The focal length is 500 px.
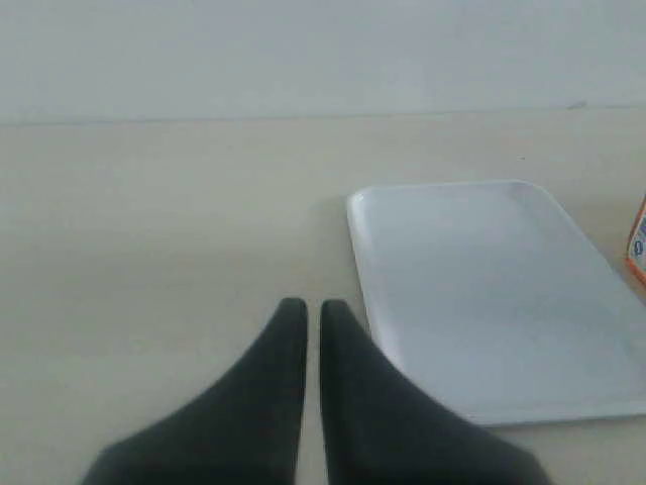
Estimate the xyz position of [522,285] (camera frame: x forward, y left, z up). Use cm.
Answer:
(39.3, -15.8, -5.1)

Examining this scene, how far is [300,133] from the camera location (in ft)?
2.120

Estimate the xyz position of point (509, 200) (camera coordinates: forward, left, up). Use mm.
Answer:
(494, -186, 19)

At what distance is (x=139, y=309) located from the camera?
0.382m

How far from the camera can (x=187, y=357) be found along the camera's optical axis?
343 mm

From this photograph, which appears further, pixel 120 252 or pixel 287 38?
pixel 287 38

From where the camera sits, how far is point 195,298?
390 mm

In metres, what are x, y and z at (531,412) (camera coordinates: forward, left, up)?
(0.301, -0.126, -0.115)

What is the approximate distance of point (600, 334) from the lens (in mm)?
350

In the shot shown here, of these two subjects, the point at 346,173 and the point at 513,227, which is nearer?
the point at 513,227

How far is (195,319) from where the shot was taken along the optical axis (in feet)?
1.220

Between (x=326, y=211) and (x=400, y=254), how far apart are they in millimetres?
95

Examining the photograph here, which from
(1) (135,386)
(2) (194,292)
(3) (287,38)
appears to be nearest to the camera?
(1) (135,386)

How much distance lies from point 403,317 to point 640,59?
532 mm

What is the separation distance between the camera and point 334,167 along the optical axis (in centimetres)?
56.8

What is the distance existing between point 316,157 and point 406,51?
0.189 meters

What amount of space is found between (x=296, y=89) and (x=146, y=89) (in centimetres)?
19.9

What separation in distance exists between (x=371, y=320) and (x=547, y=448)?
133 mm

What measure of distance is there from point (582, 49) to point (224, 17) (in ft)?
1.492

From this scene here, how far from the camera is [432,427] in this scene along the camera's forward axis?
69 mm

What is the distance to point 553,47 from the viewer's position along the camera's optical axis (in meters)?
0.641

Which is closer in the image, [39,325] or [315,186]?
[39,325]

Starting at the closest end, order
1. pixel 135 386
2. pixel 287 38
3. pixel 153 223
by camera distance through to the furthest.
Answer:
1. pixel 135 386
2. pixel 153 223
3. pixel 287 38
